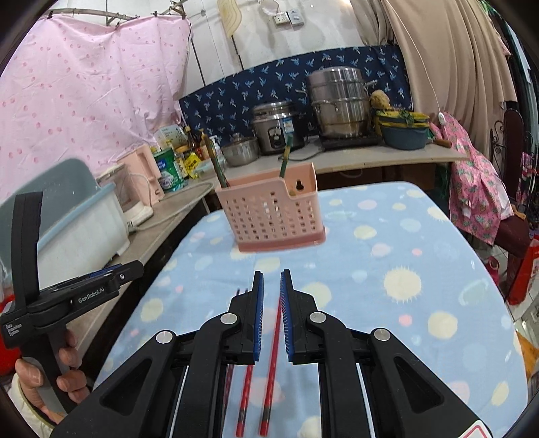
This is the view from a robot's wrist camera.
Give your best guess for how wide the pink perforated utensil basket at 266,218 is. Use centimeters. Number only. 18.0
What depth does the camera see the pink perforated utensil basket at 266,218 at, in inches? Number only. 15.3
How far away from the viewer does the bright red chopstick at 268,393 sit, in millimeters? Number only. 188
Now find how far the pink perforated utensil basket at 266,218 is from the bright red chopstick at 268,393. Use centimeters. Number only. 29.2
